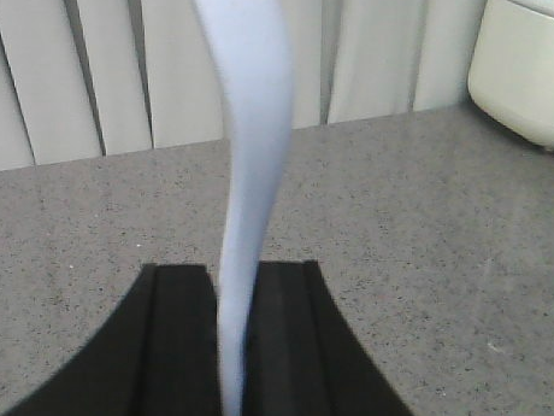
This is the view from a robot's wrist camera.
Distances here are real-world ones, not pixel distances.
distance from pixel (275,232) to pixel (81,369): 52.7cm.
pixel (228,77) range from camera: 9.4cm.
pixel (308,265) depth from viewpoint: 11.4cm.
